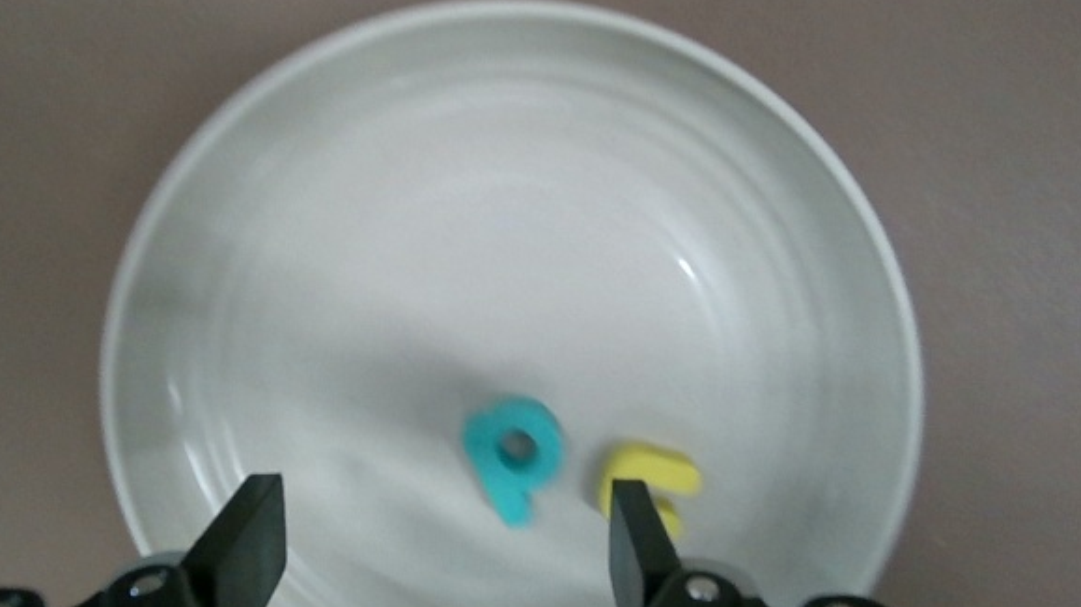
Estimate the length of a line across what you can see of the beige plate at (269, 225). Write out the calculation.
True size ≈ 19.4 cm
Opposite edges: (103, 345), (917, 345)
Size in the image = 917 − 103 = 814 px
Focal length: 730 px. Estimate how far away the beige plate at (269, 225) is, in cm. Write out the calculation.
Distance = focal length × true size ÷ size in the image = 730 × 19.4 ÷ 814 = 17.4 cm
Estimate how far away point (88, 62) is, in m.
0.19
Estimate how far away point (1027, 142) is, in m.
0.18
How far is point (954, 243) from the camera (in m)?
0.19
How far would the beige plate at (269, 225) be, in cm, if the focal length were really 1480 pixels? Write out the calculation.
Distance = focal length × true size ÷ size in the image = 1480 × 19.4 ÷ 814 = 35.3 cm
